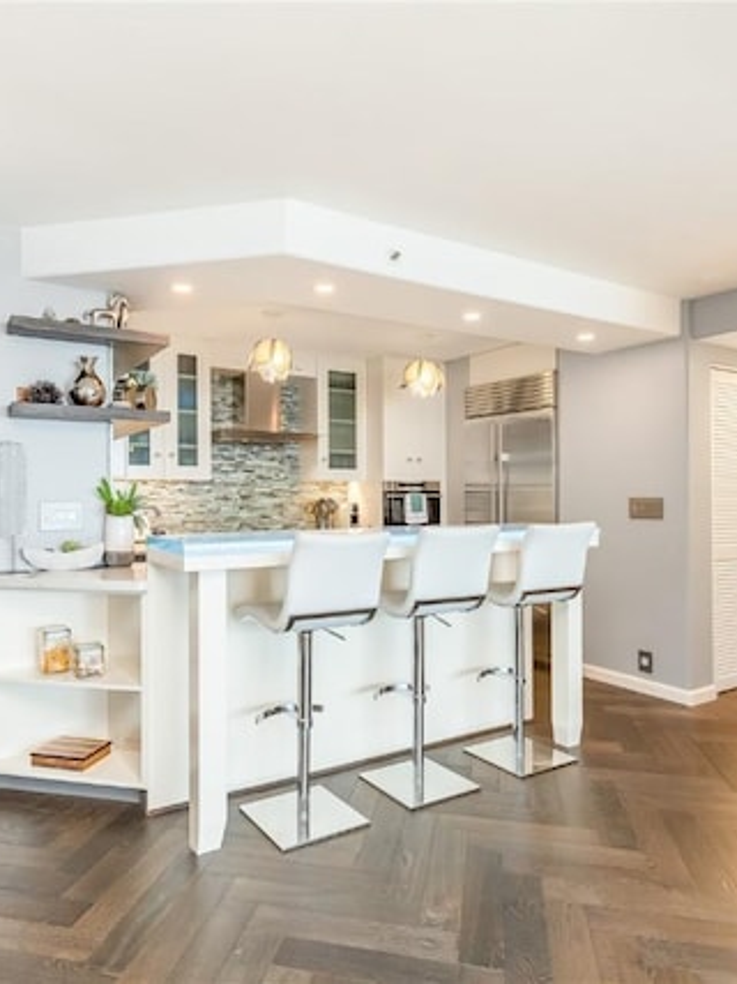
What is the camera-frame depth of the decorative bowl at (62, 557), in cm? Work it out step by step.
Edge pixels: (23, 559), (103, 555)
Real span parallel to the image plane ≈ 34.8 cm
Span in pixels = √((103 − 23)² + (559 − 555)²) = 80 px
Focal length ≈ 710 px
Depth = focal length × real span / span in pixels = 710 × 34.8 / 80 = 308.8 cm
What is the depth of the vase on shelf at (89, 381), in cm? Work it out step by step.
Edge pixels: (87, 355), (87, 406)
Real span parallel to the image plane ≈ 22.8 cm
Span in pixels = 406 − 355 = 51 px
Depth = focal length × real span / span in pixels = 710 × 22.8 / 51 = 317.4 cm
